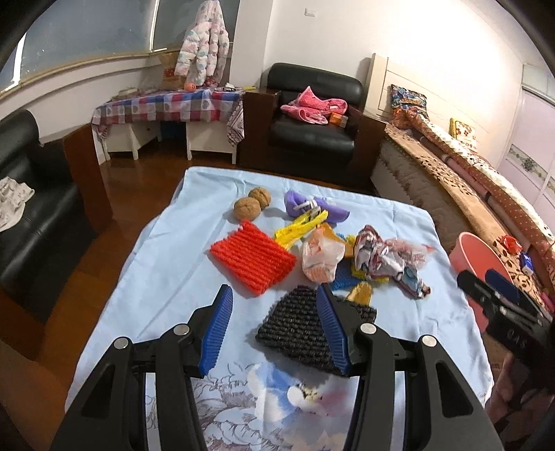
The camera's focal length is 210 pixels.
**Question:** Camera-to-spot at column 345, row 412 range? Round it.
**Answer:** I'd say 14 cm.

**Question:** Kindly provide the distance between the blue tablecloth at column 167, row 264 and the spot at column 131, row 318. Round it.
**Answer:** Looks like 8 cm.

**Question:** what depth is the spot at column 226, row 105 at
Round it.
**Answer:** 116 cm or so.

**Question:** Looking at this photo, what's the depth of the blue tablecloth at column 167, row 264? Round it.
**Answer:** Its depth is about 23 cm.

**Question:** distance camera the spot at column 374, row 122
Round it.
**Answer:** The depth is 112 cm.

